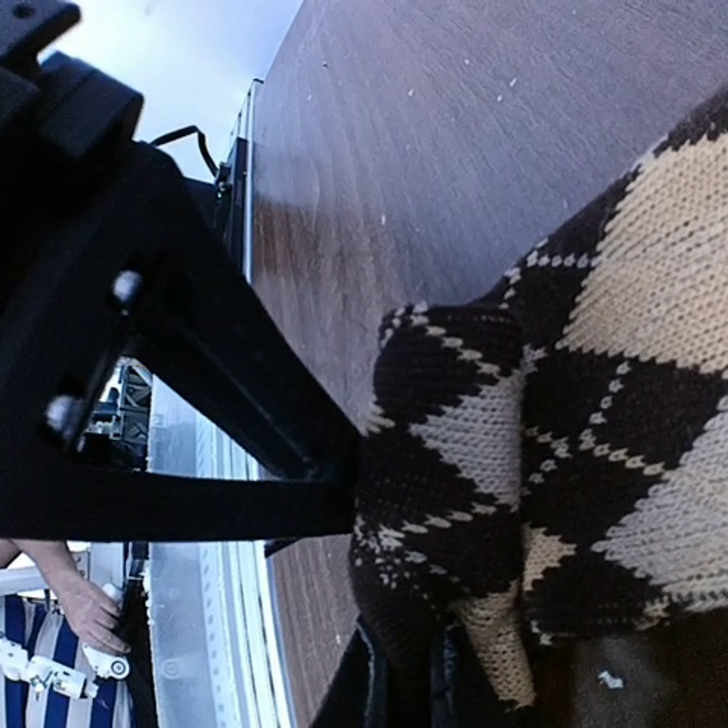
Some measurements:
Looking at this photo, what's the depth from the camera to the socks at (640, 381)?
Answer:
Approximately 2.7 in.
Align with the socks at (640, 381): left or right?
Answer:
Right.
